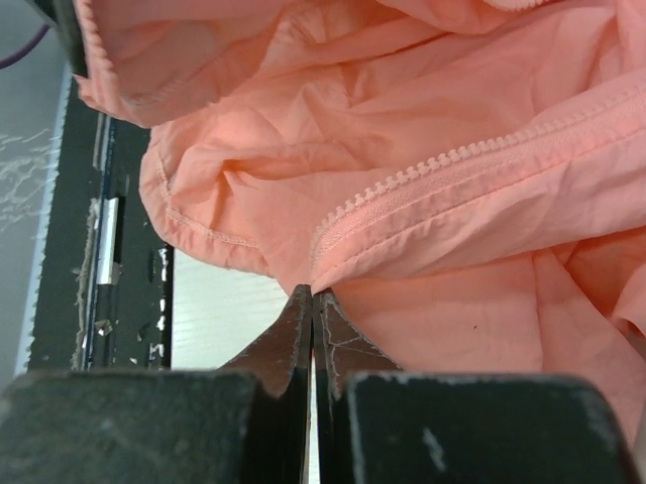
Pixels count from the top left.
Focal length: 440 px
| closer one (the point at x=119, y=99, the point at x=206, y=436) | the point at x=206, y=436 |
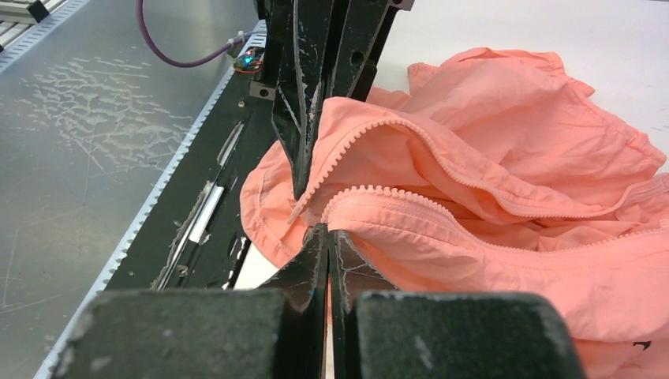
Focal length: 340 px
| closer one (the point at x=169, y=193, the point at x=402, y=234) | the point at x=402, y=234 |
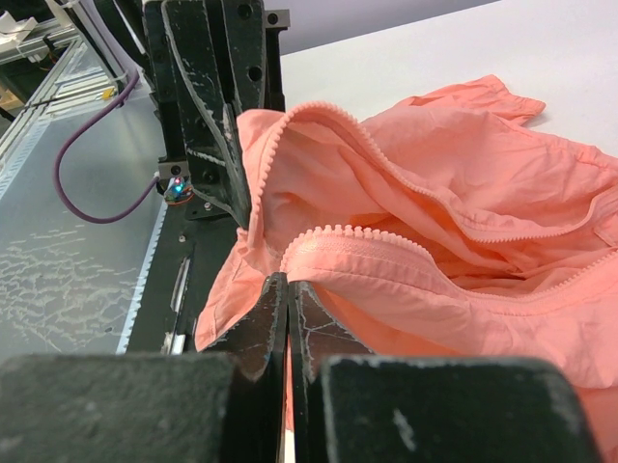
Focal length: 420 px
| closer one (the point at x=494, y=64, the point at x=120, y=98) | the point at x=494, y=64 |
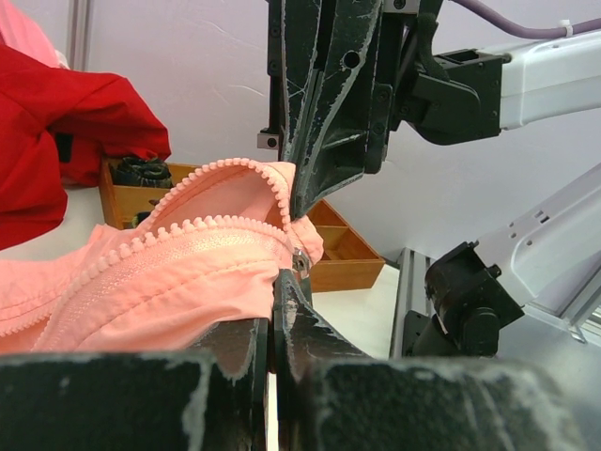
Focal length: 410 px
| closer one (the point at x=515, y=110, the point at x=375, y=310) | the point at x=515, y=110 |
